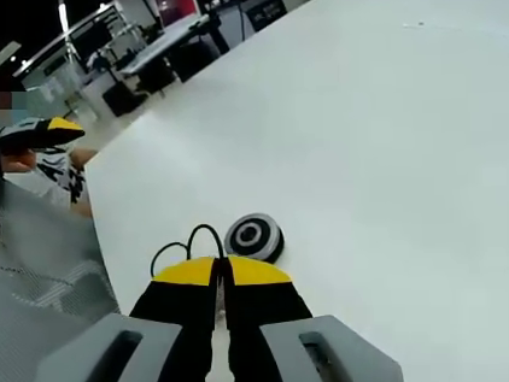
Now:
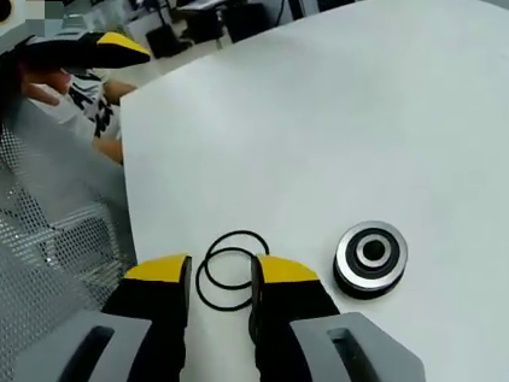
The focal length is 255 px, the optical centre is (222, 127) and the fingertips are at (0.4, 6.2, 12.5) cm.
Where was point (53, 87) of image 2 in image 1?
[27, 165]
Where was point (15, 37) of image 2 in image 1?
out of view
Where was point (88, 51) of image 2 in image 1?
[44, 135]
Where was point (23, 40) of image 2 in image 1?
out of view
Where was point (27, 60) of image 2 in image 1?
[2, 147]
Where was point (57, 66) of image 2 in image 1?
[25, 149]
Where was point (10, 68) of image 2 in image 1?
out of view
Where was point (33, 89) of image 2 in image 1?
[11, 169]
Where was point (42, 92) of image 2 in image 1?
[19, 170]
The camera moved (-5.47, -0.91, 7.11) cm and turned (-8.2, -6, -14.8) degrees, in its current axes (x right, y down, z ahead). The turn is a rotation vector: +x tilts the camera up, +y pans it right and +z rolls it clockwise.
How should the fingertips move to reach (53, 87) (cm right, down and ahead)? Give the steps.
Match in image 1: (27, 165)
Lens distortion: too large to triangulate
Estimated depth ≈ 22.1 cm
Right of the camera ≈ -17.5 cm
Down from the camera ≈ -4.2 cm
From the fingertips = (right, down, depth) - fingertips = (-17.5, -4.2, 22.1) - (0.4, 6.2, 12.5) = (-17.9, -10.4, 9.6) cm
Between the fingers? no
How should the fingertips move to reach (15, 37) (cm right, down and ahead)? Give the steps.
Match in image 1: out of view, so can't triangulate
Estimated depth ≈ 16.3 cm
Right of the camera ≈ -18.7 cm
Down from the camera ≈ -8.1 cm
From the fingertips = (right, down, depth) - fingertips = (-18.7, -8.1, 16.3) - (0.4, 6.2, 12.5) = (-19.1, -14.3, 3.8) cm
Between the fingers? no
